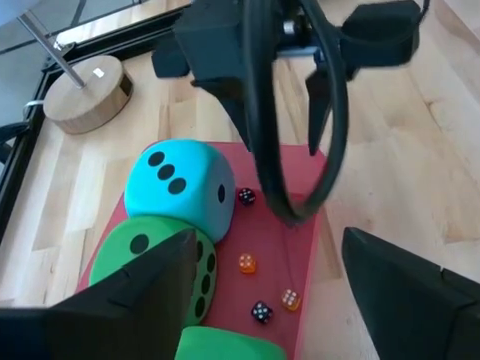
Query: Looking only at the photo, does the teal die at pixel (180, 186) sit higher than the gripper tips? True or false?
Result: True.
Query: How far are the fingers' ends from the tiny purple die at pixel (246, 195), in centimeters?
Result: 22.6 centimetres.
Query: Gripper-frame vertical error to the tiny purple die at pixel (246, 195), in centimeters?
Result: Down by 7.1 centimetres.
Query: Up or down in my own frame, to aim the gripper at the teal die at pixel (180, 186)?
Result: Down.
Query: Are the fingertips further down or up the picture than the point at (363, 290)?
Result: Up.
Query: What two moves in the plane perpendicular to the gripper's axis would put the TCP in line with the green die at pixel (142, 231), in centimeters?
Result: Left by 9.0 centimetres and down by 7.0 centimetres.
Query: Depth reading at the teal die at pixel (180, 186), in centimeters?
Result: 27.4 centimetres.
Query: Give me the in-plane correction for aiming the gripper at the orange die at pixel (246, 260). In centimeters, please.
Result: Left by 0.6 centimetres and down by 11.5 centimetres.
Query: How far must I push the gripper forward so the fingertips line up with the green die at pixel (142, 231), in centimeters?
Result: 13.4 centimetres.
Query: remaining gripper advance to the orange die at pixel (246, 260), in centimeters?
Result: 16.1 centimetres.
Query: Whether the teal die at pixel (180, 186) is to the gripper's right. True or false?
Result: False.
